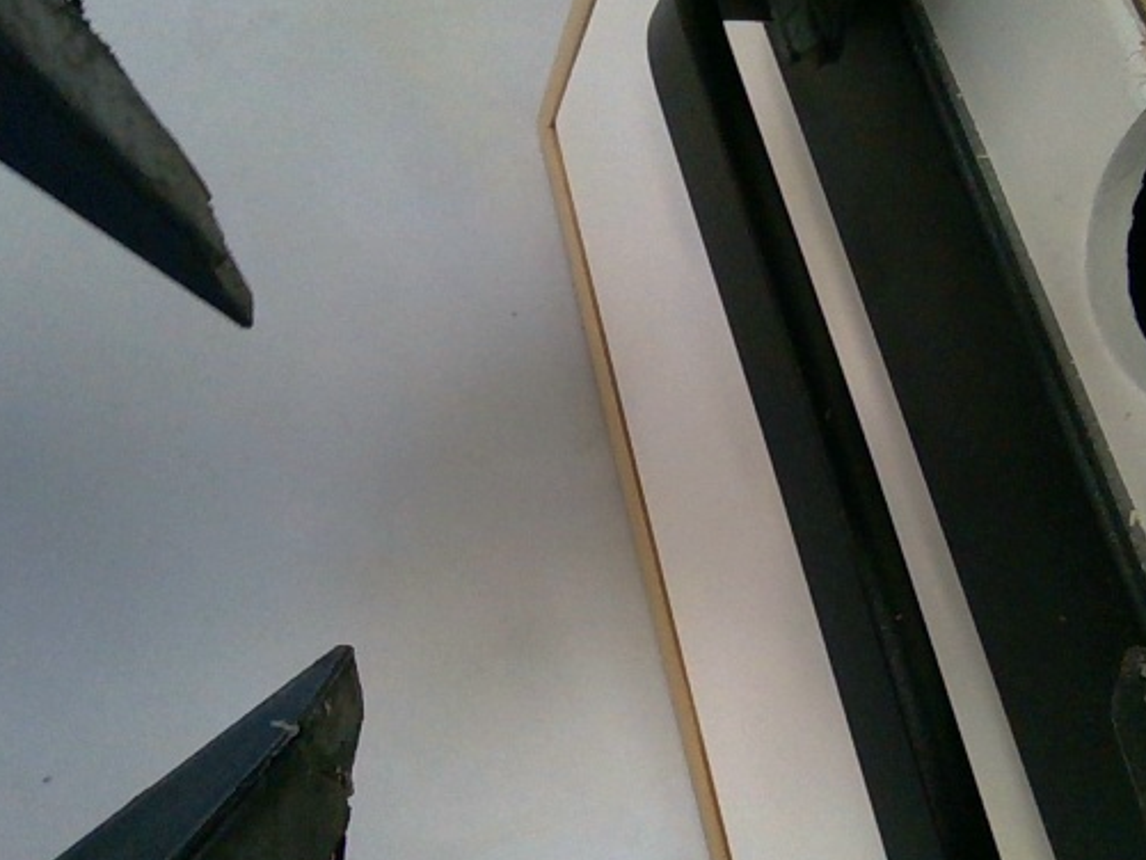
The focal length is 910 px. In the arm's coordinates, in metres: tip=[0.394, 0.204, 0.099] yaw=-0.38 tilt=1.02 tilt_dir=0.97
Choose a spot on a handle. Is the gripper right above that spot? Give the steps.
Handle: pixel (808, 458)
Spot straight below the gripper: (455, 808)
Offset right in the image ≈ 0.011 m
Offset up in the image ≈ 0.027 m
Image right, in the arm's axes = (cos(yaw), sin(yaw)) = (cos(-0.38), sin(-0.38)) = (0.929, -0.371)
Image up, in the arm's axes = (-sin(yaw), cos(yaw)) = (0.371, 0.929)
Move = offset right * image right + offset up * image up = 0.011 * (0.929, -0.371) + 0.027 * (0.371, 0.929) = (0.020, 0.021) m
New position = tip + move = (0.394, 0.204) + (0.020, 0.021) = (0.414, 0.225) m
Distance to move = sqrt(0.020^2 + 0.021^2) = 0.029 m
Lined up (within 0.02 m)? 0.029 >= 0.02, so no
